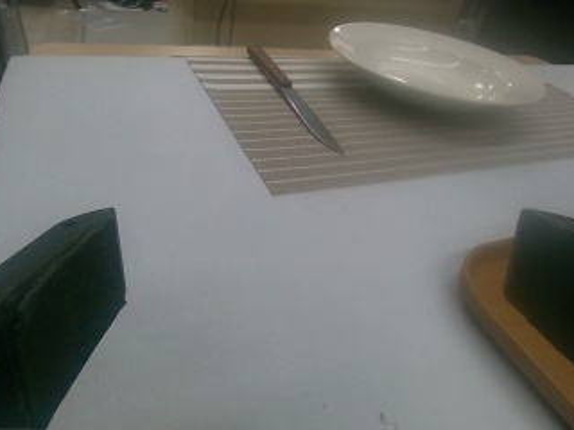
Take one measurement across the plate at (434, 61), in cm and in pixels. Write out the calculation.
True span ≈ 21.1 cm
Opposite edges: (328, 38), (544, 92)
Apparent span = √((544 − 328)² + (92 − 38)²) = 223 px
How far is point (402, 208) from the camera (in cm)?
24.1
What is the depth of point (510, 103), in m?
0.327
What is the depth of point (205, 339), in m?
0.154
